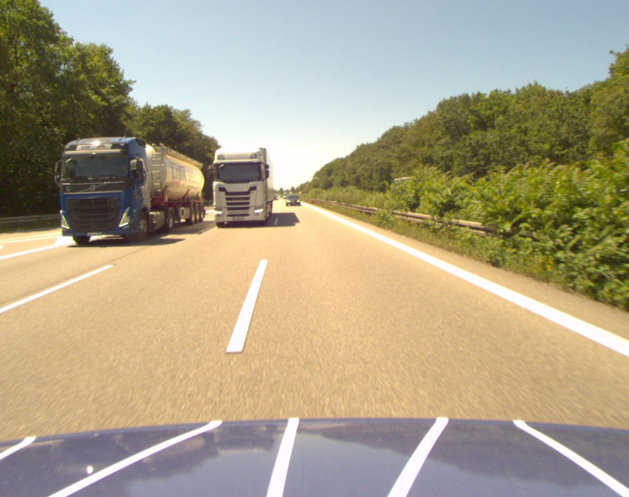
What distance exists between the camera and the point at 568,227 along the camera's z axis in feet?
23.2

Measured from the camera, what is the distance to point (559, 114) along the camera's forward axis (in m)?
60.0

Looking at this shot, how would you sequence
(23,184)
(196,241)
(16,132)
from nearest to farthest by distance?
(196,241) → (16,132) → (23,184)

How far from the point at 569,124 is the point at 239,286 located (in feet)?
207

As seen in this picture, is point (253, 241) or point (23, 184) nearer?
point (253, 241)

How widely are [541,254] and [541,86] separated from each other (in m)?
76.2

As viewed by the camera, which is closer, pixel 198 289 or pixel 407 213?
pixel 198 289

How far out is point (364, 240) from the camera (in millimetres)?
15057

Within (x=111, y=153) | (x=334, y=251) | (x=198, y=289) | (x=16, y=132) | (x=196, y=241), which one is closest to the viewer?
(x=198, y=289)

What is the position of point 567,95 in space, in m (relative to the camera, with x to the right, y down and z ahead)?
(36.44, -22.33, 63.28)

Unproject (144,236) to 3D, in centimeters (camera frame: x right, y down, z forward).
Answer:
(-616, -47, 1561)

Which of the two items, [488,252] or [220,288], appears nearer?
[220,288]

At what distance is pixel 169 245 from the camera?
14712 millimetres

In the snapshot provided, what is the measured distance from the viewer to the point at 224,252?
12789 mm

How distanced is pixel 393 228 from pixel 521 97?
67.1 m

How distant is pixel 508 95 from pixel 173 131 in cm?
5928

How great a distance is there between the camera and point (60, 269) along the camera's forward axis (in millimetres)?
10290

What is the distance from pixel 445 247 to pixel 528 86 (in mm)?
78525

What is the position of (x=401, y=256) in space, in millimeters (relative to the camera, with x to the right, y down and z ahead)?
(2143, 167, 11218)

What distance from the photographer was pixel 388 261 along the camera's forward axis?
1044 centimetres

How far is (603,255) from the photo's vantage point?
623 cm

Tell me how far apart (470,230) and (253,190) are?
1197 centimetres

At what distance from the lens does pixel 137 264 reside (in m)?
10.8
